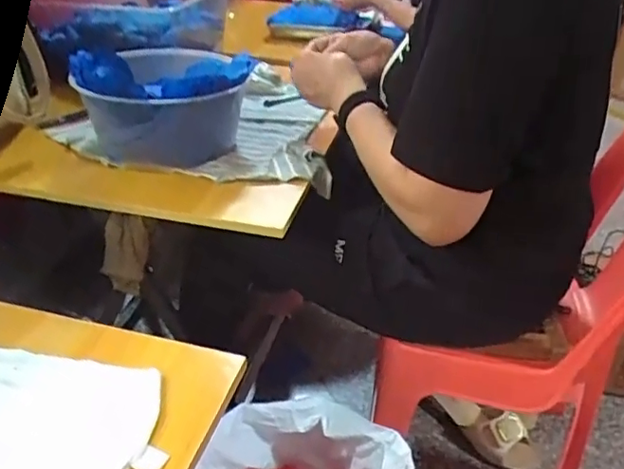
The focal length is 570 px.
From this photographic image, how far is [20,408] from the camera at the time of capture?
462 millimetres

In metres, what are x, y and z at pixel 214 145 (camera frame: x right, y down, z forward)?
(-0.132, -0.120, 0.775)

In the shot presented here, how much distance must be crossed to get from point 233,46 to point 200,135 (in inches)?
39.79

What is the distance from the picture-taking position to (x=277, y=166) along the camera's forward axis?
74.5 centimetres

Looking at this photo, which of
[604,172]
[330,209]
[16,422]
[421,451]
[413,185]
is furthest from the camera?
[421,451]

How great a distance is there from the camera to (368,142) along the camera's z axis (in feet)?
2.270

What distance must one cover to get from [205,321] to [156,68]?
42.8 centimetres

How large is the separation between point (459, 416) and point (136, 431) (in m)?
0.754

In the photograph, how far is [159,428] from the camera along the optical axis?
45.2 centimetres

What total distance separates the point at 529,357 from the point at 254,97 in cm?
59.0

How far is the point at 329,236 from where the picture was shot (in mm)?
773

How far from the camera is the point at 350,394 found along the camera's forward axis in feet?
3.725

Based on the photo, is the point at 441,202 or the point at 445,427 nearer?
the point at 441,202

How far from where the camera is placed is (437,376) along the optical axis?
0.791 meters

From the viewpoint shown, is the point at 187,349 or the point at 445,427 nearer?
the point at 187,349

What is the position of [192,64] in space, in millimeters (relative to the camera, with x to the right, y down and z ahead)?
(-173, -246, 826)

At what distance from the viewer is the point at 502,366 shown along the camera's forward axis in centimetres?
76.6

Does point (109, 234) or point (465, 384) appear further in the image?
point (109, 234)

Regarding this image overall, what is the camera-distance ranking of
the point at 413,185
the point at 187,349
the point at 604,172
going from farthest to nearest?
the point at 604,172 > the point at 413,185 > the point at 187,349

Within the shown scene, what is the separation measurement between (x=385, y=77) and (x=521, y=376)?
43.1 cm

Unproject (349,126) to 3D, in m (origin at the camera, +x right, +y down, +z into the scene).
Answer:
(0.047, -0.135, 0.714)

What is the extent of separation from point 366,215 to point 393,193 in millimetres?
134

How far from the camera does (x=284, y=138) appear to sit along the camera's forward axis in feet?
2.764
